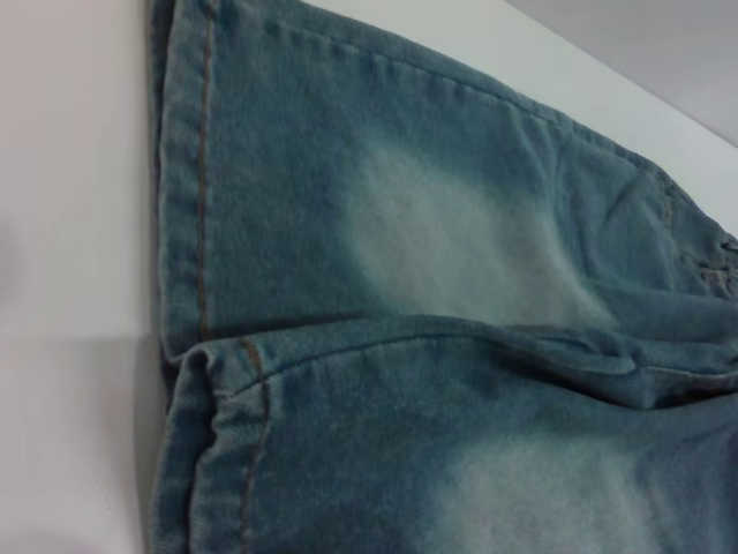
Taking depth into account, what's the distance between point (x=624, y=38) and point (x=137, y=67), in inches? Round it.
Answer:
~16 in
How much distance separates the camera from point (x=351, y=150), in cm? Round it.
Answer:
The depth is 27 cm.
